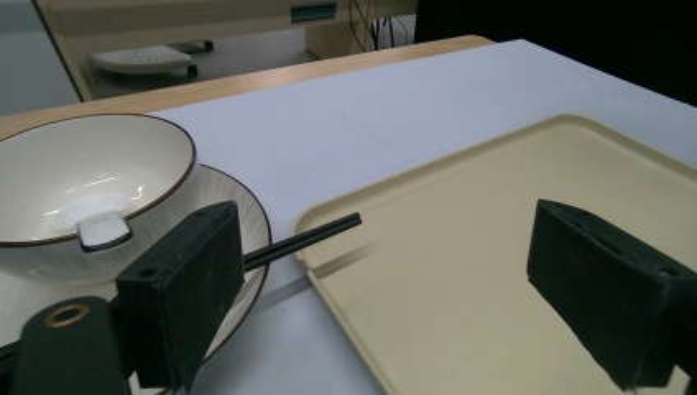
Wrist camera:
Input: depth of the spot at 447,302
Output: 0.22 m
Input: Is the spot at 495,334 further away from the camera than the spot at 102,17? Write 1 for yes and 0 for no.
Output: 0
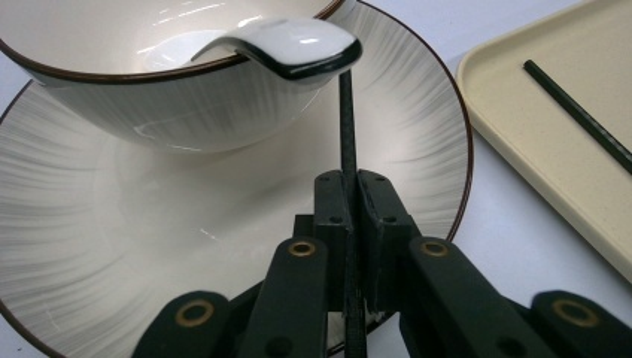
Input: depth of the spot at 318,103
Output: 0.16 m
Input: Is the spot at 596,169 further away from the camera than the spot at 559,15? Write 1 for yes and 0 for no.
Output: 0
